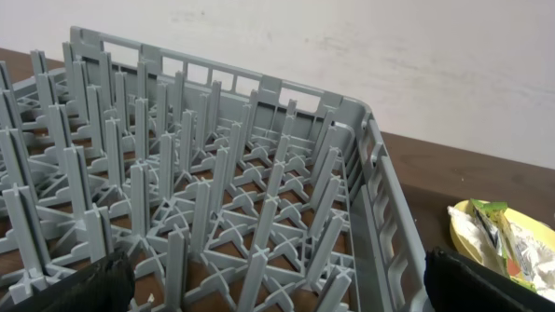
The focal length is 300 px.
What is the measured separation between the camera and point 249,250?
283 millimetres

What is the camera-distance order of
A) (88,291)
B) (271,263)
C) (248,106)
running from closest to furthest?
(88,291) → (271,263) → (248,106)

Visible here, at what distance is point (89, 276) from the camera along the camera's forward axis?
0.250 ft

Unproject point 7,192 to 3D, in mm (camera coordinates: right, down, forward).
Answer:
(-164, 22, 181)

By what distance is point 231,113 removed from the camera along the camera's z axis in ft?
1.556

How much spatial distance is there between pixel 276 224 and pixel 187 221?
89 mm

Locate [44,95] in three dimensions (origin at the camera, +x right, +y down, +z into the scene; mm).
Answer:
(-257, -67, 328)

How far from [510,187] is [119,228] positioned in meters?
0.633

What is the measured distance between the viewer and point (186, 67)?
46.1cm

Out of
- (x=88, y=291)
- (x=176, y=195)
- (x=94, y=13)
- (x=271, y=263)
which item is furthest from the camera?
(x=94, y=13)

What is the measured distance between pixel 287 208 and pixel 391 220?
0.111m

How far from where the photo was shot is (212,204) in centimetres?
30.5

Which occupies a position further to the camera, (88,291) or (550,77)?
(550,77)

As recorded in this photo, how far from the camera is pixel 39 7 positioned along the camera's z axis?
0.531 meters

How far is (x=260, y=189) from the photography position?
0.374 meters

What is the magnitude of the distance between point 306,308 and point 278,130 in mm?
287

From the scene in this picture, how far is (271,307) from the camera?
24.7 centimetres

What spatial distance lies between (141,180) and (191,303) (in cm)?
10.4

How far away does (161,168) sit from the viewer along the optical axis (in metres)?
0.293

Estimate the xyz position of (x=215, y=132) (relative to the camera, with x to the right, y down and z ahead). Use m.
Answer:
(-0.092, -0.035, 0.452)

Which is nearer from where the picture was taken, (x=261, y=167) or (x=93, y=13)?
(x=261, y=167)

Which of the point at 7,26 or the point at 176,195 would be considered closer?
the point at 176,195

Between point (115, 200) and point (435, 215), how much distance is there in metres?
0.402
